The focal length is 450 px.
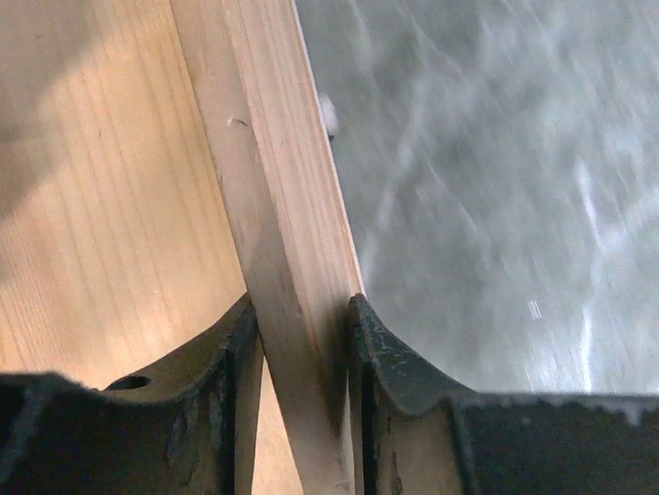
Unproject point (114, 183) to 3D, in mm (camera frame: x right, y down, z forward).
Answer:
(-94, -28, 193)

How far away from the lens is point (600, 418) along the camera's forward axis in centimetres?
3.3

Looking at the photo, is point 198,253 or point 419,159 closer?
point 419,159

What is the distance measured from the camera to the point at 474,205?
15.0cm

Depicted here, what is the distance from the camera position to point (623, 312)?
0.463 feet

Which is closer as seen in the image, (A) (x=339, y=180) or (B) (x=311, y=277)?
(B) (x=311, y=277)

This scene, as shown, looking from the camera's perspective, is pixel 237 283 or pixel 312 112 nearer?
pixel 312 112

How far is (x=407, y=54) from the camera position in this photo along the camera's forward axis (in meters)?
0.148

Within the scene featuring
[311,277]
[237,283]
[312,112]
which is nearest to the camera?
[311,277]

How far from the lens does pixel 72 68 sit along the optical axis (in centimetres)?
18.2

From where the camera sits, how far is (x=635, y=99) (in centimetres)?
13.0

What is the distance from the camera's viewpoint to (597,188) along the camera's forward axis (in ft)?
0.450

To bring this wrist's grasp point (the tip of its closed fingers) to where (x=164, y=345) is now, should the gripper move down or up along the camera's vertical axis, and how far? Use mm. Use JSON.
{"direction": "down", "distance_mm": 27}

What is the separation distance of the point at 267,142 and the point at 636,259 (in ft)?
0.386

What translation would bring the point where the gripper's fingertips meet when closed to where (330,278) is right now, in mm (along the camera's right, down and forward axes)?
(7, -9, -13)

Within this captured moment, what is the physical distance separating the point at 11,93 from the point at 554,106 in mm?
219

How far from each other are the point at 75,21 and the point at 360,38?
116 millimetres

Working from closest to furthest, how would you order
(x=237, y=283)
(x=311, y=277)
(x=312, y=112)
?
(x=311, y=277)
(x=312, y=112)
(x=237, y=283)

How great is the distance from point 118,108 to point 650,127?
0.624 feet

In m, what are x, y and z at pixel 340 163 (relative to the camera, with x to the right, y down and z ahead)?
(0.004, -0.030, 0.162)

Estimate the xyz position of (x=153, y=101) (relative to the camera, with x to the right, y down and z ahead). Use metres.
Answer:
(-0.071, -0.059, 0.178)

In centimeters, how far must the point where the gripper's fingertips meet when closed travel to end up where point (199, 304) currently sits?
6.7

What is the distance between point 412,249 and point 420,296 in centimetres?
1.8

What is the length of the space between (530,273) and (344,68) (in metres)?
0.095

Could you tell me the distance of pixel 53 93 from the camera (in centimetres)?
18.8

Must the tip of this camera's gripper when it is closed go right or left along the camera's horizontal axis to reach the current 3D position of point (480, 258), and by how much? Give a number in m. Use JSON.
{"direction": "right", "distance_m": 0.059}

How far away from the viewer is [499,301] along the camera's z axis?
15.3cm
